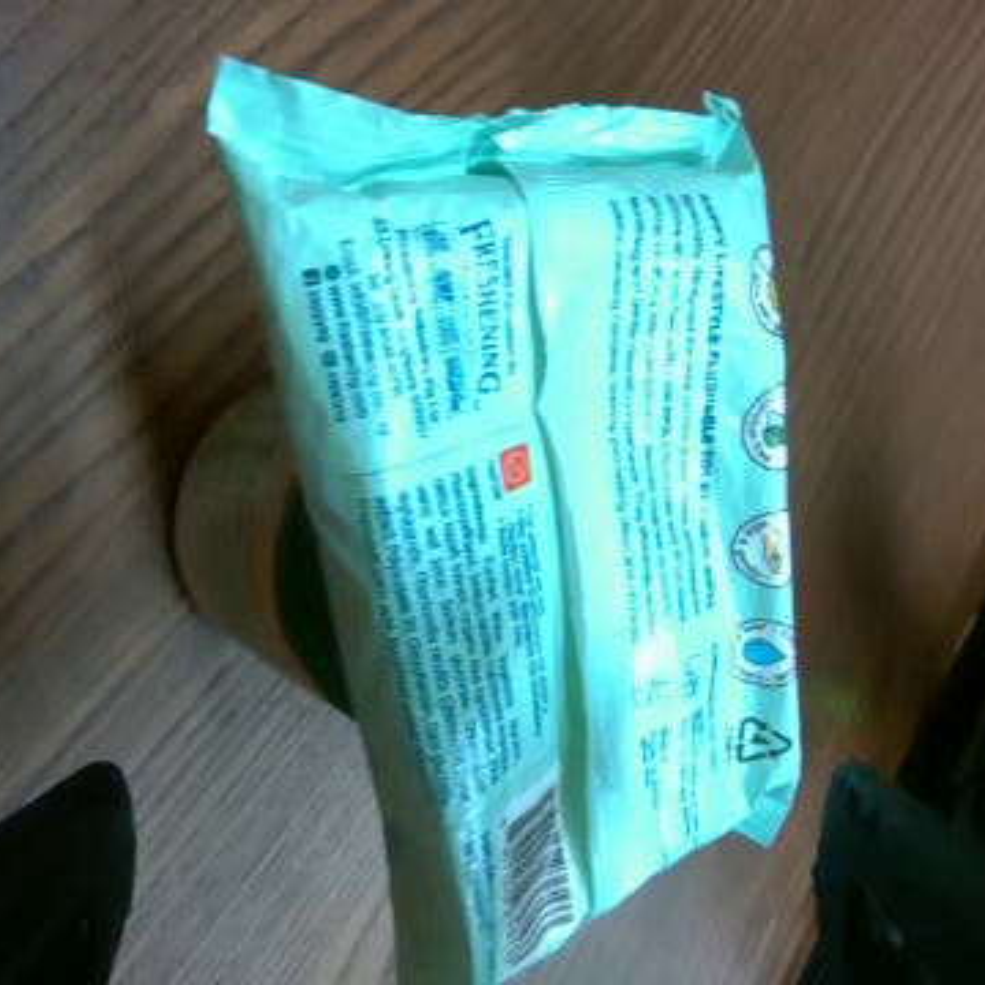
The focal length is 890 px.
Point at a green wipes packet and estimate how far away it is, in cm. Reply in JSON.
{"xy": [518, 269], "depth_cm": 10.4}
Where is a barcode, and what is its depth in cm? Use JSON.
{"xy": [534, 871], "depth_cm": 12.2}
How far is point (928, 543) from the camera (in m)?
0.366
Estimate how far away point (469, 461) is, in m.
0.106
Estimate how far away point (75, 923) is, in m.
0.083
